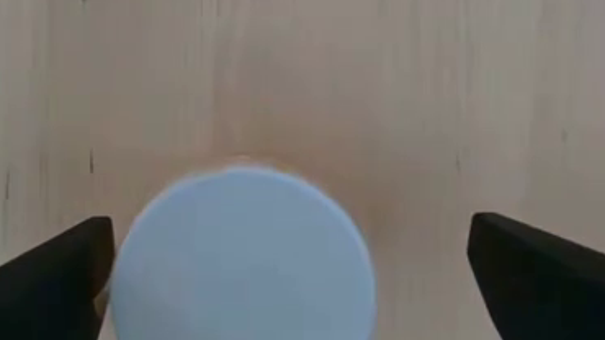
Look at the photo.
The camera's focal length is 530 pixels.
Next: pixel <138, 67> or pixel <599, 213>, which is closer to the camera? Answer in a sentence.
That would be pixel <138, 67>.
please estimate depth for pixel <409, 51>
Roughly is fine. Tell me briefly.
15 centimetres.
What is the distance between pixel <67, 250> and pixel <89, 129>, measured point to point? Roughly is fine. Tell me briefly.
~7 centimetres
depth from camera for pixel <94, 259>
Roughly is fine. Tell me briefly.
Approximately 9 centimetres.
